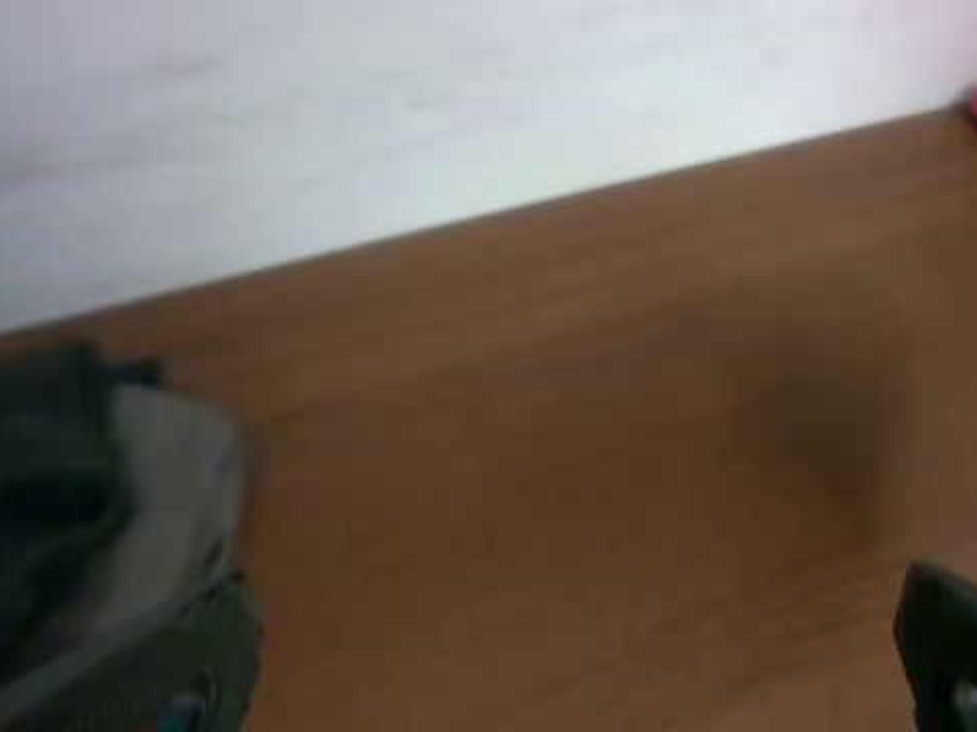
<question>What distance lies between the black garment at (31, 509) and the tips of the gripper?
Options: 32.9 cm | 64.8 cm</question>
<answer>32.9 cm</answer>
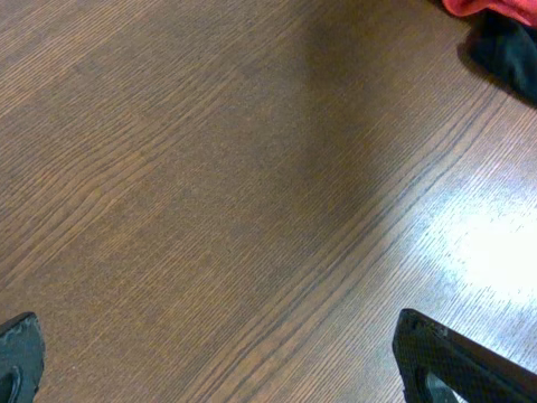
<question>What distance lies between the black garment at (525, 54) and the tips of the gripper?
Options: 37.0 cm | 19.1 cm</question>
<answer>37.0 cm</answer>
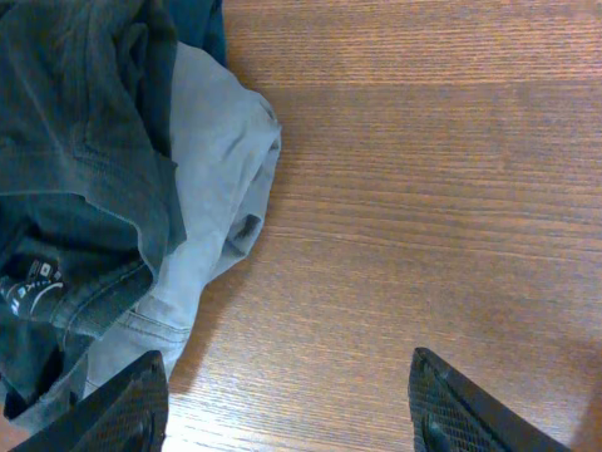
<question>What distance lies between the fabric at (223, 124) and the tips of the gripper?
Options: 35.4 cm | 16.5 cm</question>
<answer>16.5 cm</answer>
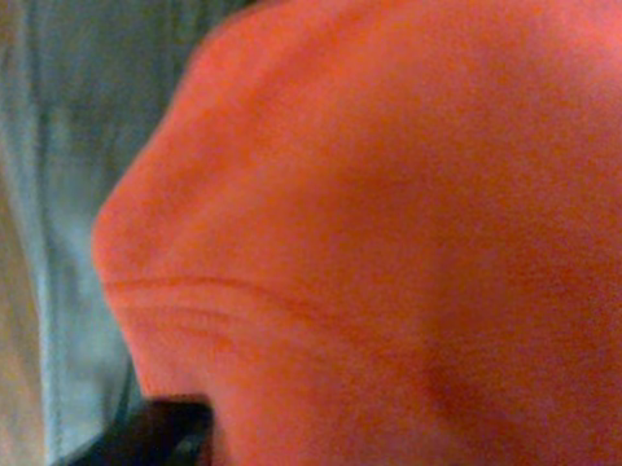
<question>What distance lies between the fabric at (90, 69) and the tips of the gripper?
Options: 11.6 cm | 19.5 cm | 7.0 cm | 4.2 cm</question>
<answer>11.6 cm</answer>
